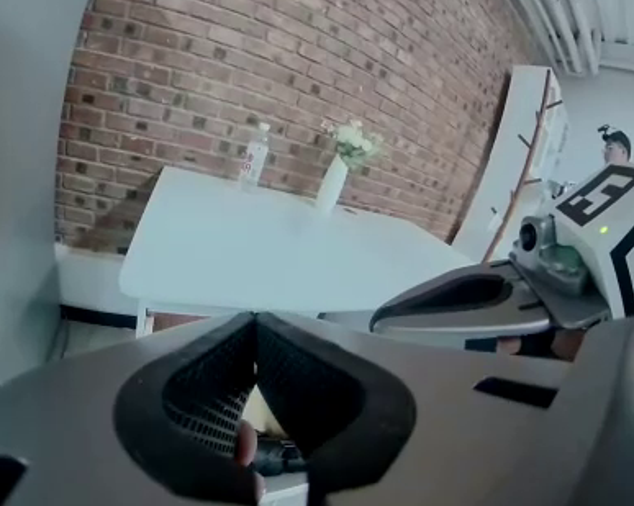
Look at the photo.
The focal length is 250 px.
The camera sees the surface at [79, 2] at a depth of 8.2 inches.
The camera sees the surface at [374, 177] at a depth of 43.5 inches.
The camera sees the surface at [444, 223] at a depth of 63.4 inches.
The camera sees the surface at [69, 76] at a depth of 13.7 inches.
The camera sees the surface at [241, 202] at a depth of 25.8 inches.
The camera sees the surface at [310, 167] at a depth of 36.2 inches.
